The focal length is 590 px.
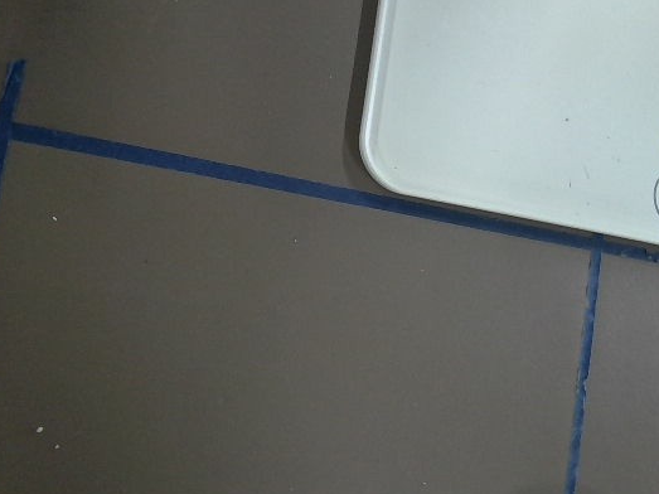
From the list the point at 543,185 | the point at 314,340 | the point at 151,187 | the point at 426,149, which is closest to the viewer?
the point at 151,187

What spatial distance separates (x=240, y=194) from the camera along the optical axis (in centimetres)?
35.6

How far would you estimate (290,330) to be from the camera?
363 millimetres

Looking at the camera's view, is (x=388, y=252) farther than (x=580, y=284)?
No

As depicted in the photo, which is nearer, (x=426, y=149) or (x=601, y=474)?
(x=426, y=149)

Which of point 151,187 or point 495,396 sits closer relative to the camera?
point 151,187

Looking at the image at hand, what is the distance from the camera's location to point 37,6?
32.6cm

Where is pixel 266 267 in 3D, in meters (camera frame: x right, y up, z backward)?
(-0.038, -0.013, -0.360)

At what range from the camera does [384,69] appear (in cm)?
38.4

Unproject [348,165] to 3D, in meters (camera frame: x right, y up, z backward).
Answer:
(0.012, 0.052, -0.377)

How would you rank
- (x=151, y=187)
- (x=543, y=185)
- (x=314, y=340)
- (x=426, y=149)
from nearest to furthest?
(x=151, y=187) < (x=314, y=340) < (x=426, y=149) < (x=543, y=185)

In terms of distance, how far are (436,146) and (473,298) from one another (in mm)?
107

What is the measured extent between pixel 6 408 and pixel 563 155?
15.40 inches

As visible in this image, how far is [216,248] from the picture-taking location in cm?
35.1

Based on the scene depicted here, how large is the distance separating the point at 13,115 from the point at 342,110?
18.8 cm

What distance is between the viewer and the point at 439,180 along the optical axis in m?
0.393

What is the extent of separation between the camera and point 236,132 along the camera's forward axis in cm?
35.6

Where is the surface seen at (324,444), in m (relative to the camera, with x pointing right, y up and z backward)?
(-0.003, -0.123, -0.367)

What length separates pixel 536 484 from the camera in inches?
16.24

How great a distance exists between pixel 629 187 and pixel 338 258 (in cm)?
24.1

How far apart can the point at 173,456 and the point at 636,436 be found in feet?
1.116

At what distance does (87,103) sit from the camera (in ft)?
1.090

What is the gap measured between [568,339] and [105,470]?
12.56 inches
